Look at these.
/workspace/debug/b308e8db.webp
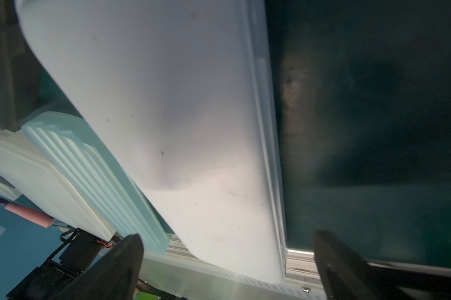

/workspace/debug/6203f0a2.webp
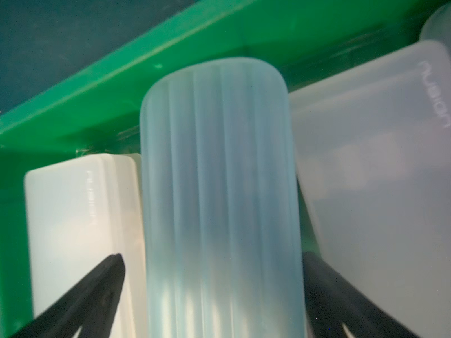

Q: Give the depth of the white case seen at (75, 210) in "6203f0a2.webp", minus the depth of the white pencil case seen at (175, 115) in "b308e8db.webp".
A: 1.4 inches
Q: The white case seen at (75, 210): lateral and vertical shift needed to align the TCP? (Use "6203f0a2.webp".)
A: Left by 2.9 inches, up by 0.7 inches
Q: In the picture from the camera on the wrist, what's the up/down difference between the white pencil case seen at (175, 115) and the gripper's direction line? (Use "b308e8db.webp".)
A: Up by 2.6 inches
